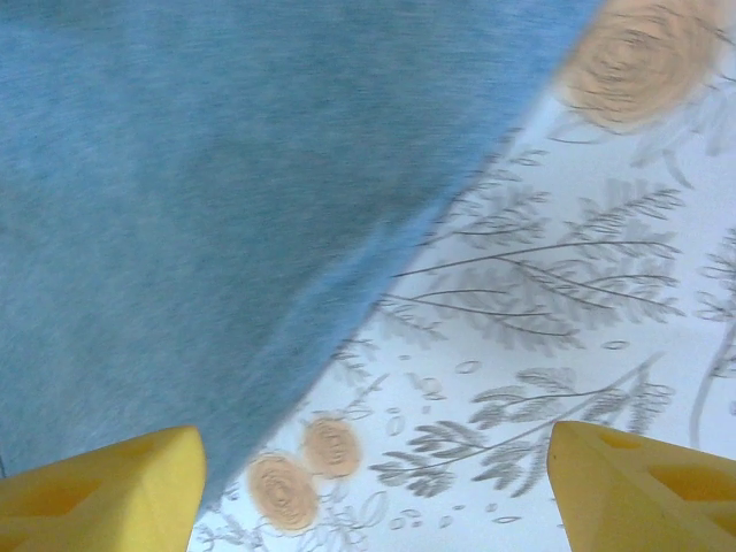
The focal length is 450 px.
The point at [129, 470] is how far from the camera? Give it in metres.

Approximately 0.071 metres.

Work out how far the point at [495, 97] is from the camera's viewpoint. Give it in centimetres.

The depth is 13.8 centimetres.

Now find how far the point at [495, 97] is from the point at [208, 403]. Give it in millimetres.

roughly 176 millimetres

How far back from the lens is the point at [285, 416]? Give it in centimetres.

Its depth is about 19.9 centimetres.

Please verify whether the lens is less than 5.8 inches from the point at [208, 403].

No

